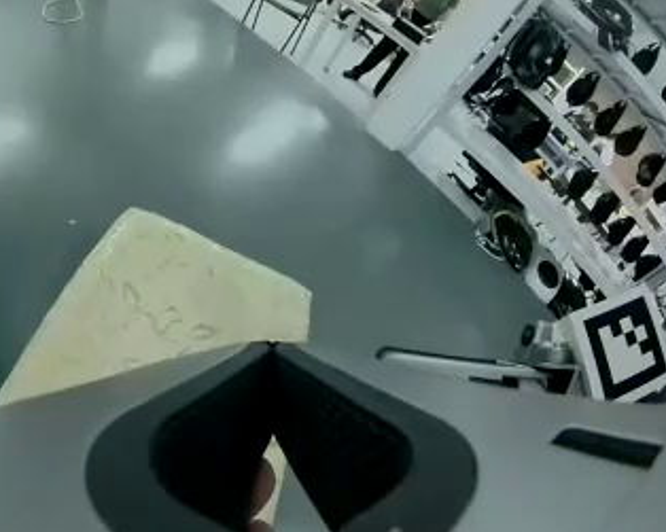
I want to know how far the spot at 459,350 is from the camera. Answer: roughly 118 cm
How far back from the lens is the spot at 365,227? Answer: roughly 122 cm
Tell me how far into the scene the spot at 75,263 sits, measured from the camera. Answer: roughly 59 cm
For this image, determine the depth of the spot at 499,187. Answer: roughly 218 cm
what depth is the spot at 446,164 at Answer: roughly 247 cm
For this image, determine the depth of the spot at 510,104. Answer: roughly 190 cm
